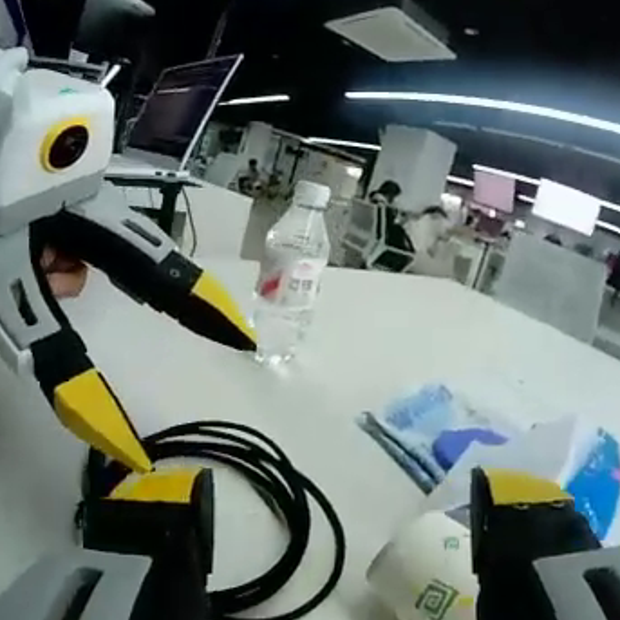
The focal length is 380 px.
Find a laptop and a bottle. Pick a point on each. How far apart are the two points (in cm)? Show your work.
Laptop: at (161, 140), depth ≈ 66.2 cm
Bottle: at (293, 259), depth ≈ 33.3 cm
Difference in the image plane ≈ 42.3 cm
Depth difference = 66.2 − 33.3 = 32.9 cm
Straight-line distance = √(difference in the image plane² + depth difference²) = √(42.3² + 32.9²) = 53.6 cm
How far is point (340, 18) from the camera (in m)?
2.831
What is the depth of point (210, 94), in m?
0.602
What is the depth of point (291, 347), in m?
0.375
